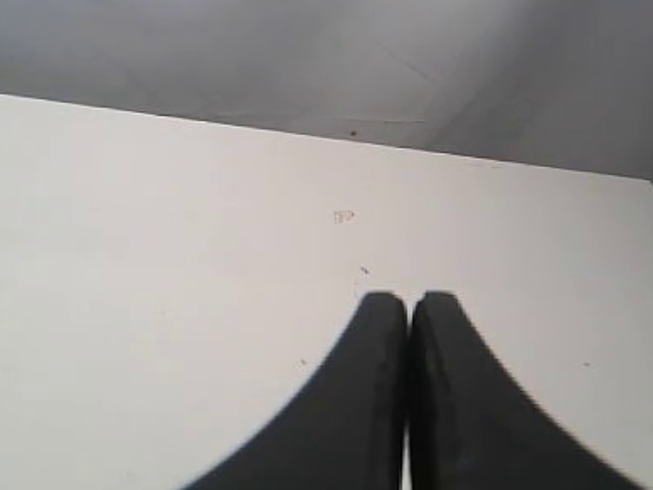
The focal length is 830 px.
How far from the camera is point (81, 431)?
394mm

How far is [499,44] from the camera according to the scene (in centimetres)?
95.1

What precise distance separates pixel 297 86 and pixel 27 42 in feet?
0.99

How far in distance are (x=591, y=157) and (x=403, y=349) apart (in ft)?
3.28

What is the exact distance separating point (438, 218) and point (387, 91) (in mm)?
406

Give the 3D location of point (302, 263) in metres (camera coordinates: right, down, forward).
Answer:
(-0.015, 0.012, 0.534)

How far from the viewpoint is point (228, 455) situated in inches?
15.33

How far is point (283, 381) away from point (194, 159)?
0.26m

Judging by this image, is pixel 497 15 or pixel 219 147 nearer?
pixel 219 147

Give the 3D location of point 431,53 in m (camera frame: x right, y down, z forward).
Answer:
(0.123, -0.226, 0.956)

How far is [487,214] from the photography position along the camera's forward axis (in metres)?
0.63

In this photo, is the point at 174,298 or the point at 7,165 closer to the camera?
the point at 174,298

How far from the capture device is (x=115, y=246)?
1.715ft

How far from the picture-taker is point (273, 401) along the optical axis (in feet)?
1.39

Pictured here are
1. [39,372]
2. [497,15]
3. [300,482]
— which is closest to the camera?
[300,482]

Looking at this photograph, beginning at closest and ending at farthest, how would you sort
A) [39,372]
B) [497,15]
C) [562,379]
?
[39,372], [562,379], [497,15]

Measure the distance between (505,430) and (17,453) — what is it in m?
0.34

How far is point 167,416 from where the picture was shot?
40.8 cm

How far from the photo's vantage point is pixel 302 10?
92.8 cm

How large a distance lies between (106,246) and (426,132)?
0.57m

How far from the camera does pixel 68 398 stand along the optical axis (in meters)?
0.41

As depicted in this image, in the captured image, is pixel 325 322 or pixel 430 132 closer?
pixel 325 322

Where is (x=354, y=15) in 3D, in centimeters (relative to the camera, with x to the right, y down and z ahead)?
(3.1, -26.2, 93.3)
